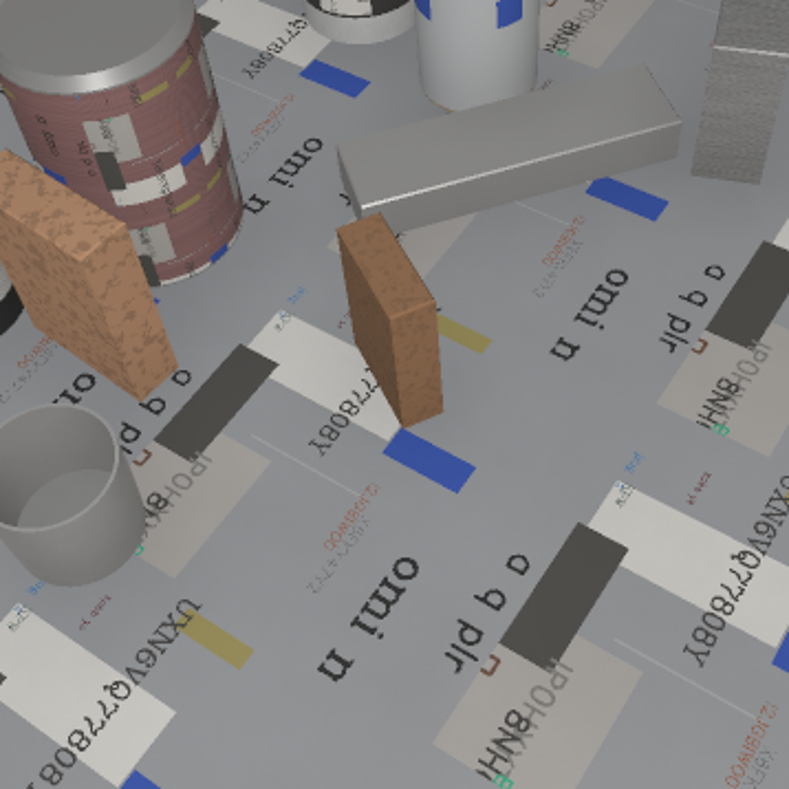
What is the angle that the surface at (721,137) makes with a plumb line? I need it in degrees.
~0°
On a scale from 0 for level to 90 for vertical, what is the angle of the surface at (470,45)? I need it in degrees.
~90°
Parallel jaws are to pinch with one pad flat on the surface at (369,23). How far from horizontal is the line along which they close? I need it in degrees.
~1°
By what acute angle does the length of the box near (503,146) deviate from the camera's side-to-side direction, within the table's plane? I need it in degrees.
~17°
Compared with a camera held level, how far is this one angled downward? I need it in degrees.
~55°
